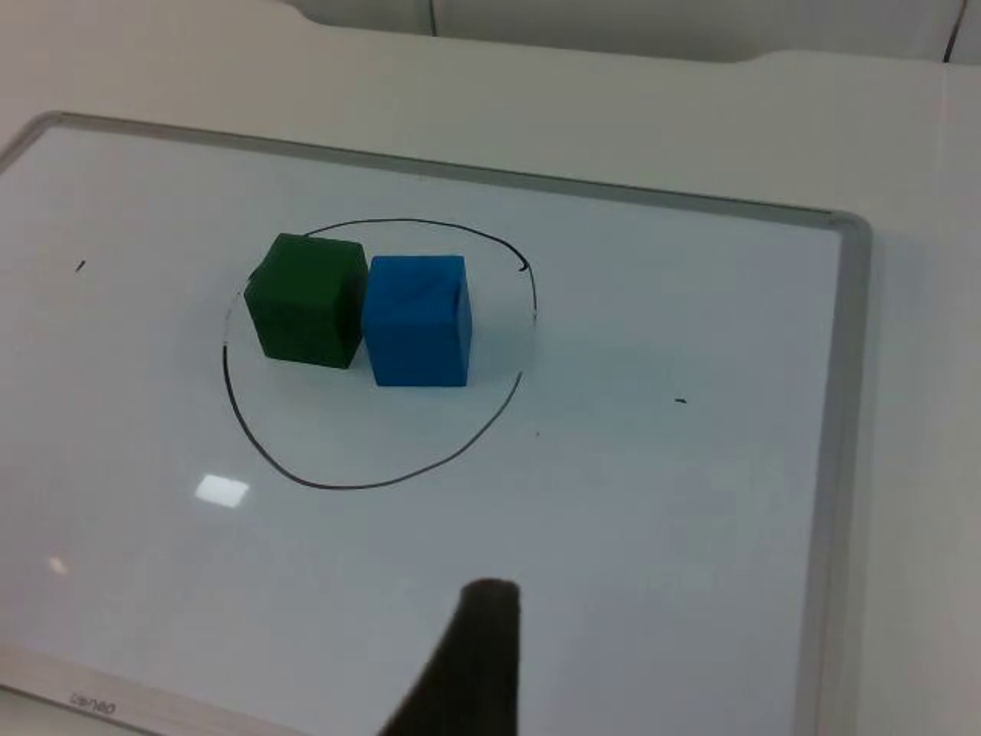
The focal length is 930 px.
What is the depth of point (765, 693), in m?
0.38
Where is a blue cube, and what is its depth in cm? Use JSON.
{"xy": [417, 321], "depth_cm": 45.6}
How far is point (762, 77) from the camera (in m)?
0.68
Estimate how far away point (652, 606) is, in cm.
40.7
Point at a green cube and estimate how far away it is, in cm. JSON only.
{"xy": [308, 299], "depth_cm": 47.7}
